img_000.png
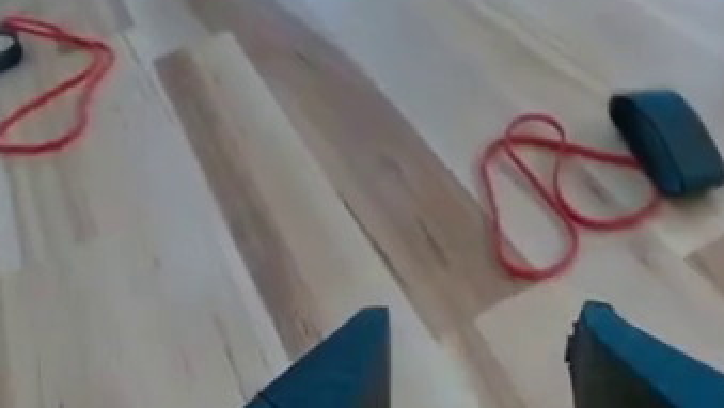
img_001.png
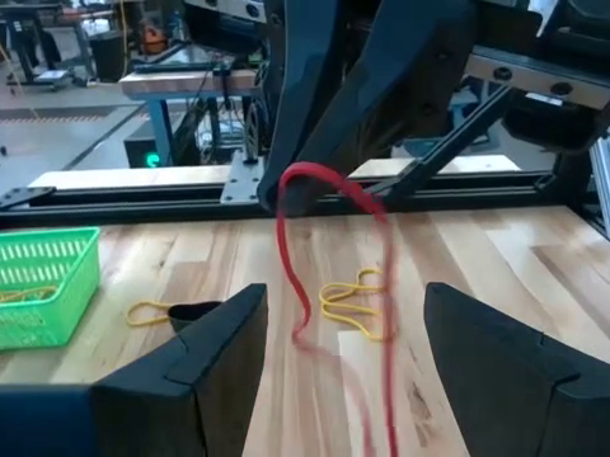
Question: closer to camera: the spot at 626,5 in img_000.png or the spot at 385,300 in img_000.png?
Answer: Closer: the spot at 385,300 in img_000.png

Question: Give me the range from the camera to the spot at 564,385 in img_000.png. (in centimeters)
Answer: 20.5 centimetres, roughly.

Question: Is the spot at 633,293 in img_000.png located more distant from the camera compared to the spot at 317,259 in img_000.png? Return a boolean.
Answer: False

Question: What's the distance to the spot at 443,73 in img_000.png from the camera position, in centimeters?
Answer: About 32.3 centimetres from the camera.

